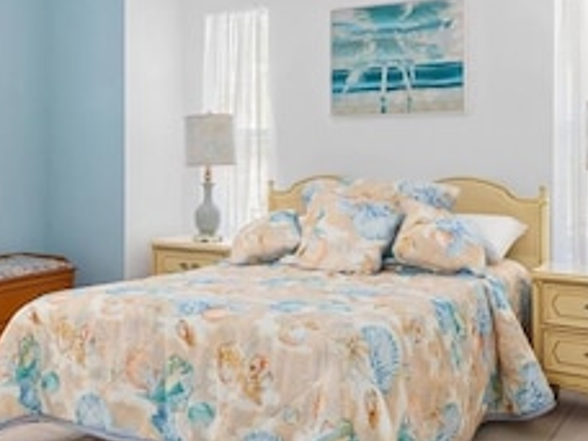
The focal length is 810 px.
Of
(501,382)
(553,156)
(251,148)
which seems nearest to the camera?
(501,382)

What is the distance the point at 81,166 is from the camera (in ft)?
16.7

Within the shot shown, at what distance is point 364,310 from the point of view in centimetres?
285

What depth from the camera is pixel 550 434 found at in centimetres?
360

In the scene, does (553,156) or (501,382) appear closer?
(501,382)

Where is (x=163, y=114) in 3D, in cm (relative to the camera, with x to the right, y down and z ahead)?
(-86, -69, 518)

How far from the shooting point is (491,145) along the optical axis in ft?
14.3

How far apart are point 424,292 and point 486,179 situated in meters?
1.34

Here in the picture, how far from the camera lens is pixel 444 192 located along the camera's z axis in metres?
4.19

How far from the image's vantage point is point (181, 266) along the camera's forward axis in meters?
4.74

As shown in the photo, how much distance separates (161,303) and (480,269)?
4.86 feet

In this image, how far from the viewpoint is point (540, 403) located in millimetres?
3516

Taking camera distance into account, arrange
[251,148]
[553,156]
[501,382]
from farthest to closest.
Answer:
1. [251,148]
2. [553,156]
3. [501,382]

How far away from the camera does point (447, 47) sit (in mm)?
4412

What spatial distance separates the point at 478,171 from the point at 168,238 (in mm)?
1965

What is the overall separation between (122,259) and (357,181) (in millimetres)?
1543

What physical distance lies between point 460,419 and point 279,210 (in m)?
1.91

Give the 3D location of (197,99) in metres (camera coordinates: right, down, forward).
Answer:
(-0.65, -0.81, 5.27)

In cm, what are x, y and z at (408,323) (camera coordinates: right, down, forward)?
(38, 35, 283)

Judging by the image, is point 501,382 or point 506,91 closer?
point 501,382

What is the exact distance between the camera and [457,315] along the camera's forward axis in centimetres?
316

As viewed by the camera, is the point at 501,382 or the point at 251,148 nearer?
the point at 501,382

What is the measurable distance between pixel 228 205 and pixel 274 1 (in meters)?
1.31
